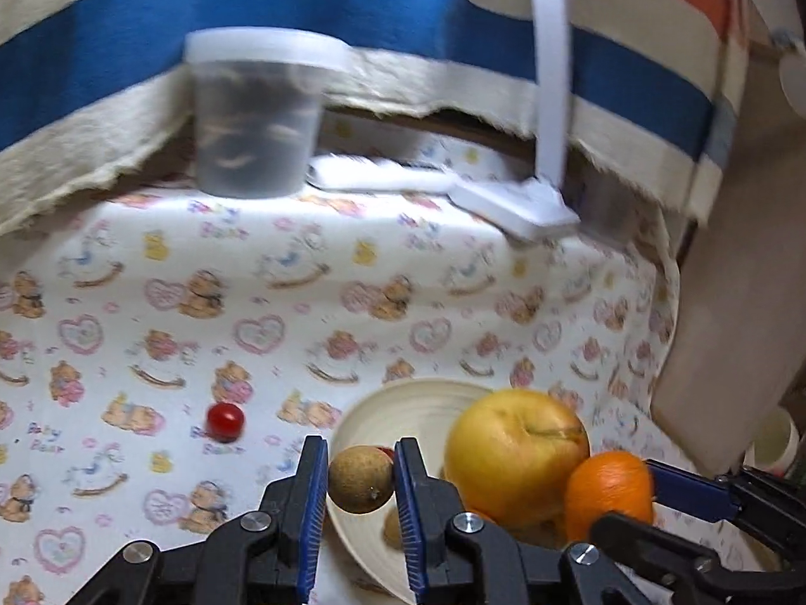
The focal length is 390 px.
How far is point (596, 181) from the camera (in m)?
0.314
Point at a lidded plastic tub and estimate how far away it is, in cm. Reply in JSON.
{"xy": [261, 113], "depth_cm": 19.3}
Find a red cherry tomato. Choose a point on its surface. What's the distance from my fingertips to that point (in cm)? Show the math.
Where the fingertips would meet: pixel (355, 448), depth ≈ 13.1 cm
Red cherry tomato: pixel (225, 420), depth ≈ 24.5 cm
Ahead = object depth − fingertip depth = 24.5 − 13.1 = 11.4 cm
Right of the fingertips ≈ -8.6 cm
Down from the fingertips ≈ 1.4 cm
Total distance = √(ahead² + right² + down²) = √(11.4² + (-8.6)² + 1.4²) = 14.3 cm
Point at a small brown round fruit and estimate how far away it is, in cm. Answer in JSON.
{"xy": [360, 487], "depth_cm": 12.0}
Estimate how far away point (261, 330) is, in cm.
26.6
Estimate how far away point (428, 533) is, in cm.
7.6
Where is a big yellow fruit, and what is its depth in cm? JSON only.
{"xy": [521, 454], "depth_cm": 18.2}
